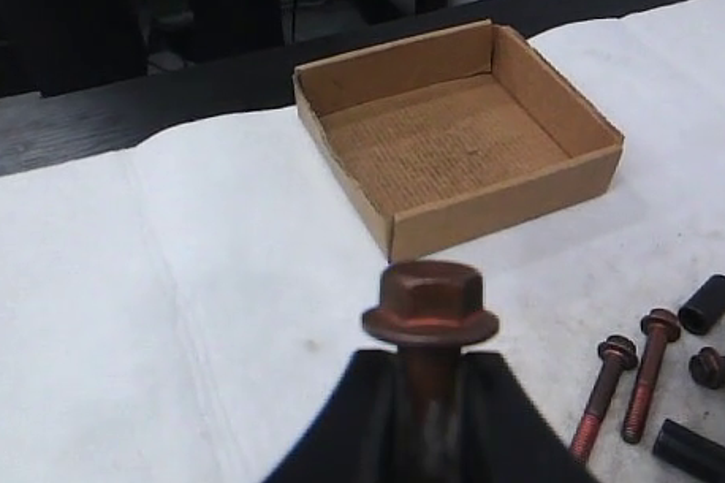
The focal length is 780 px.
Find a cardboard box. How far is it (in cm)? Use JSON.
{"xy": [453, 136], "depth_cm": 52.3}
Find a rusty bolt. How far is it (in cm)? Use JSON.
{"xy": [711, 366], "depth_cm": 38.4}
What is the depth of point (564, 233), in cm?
46.4
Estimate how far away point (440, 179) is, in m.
0.491
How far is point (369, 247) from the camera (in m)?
0.448
